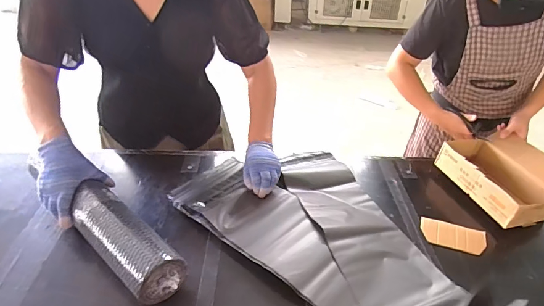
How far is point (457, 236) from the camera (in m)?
0.881
